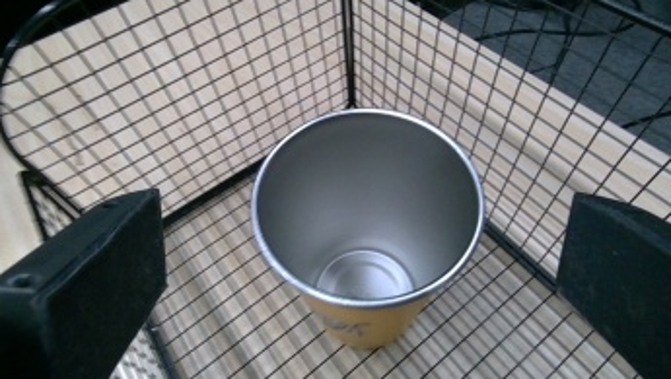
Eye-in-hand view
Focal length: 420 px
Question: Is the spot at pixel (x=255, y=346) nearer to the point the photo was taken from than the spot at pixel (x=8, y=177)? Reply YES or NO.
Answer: YES

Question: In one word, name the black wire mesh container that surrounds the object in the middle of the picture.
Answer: Basket

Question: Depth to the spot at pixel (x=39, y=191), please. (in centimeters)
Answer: 21.1

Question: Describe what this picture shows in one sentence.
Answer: An open metal cup with a yellowish outside stands in a black wire basket on a light wooden surface, with dark gripper fingers on either side.

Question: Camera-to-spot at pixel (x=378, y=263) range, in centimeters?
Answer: 26.6

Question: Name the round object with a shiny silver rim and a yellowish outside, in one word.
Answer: Cup

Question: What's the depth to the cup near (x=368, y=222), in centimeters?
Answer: 25.1

